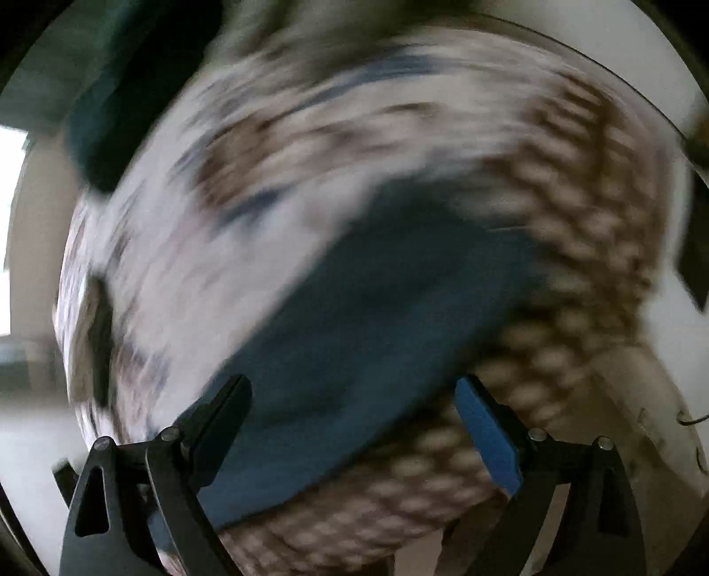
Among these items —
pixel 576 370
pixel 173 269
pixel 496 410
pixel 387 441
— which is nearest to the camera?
pixel 496 410

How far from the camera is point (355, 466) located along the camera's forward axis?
175mm

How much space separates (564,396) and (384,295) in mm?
136

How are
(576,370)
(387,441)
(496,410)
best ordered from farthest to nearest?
(387,441)
(576,370)
(496,410)

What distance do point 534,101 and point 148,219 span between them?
0.472 meters

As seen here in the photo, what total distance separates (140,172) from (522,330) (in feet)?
1.961

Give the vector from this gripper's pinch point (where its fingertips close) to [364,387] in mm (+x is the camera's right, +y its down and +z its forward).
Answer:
(7, 19, 42)

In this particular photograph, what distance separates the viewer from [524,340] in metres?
0.140

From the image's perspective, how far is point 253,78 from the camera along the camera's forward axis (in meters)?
0.244

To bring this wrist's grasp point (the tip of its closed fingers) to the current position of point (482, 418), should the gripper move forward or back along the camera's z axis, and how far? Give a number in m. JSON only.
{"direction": "back", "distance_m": 0.047}

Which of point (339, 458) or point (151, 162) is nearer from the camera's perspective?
point (339, 458)

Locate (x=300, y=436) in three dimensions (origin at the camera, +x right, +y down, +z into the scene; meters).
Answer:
(-0.038, 0.100, 0.185)

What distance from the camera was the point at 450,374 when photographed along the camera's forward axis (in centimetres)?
15.6

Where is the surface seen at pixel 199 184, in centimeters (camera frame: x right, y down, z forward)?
(-17.7, -13.6, 26.1)

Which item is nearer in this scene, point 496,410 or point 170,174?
point 496,410

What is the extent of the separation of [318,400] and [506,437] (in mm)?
138

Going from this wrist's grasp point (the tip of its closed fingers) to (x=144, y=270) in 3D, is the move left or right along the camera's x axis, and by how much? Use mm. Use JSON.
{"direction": "left", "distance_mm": 290}

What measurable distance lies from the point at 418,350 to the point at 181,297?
249mm

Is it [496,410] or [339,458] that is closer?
[496,410]

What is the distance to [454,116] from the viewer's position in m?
0.154

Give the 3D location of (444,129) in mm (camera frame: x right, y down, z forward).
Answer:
(65, -120, 156)

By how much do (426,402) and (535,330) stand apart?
0.082 metres

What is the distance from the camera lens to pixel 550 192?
131mm

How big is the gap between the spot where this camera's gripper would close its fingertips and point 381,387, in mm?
46

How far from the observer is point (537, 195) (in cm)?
13.4

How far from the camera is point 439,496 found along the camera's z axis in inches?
5.92

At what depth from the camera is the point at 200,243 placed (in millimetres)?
250
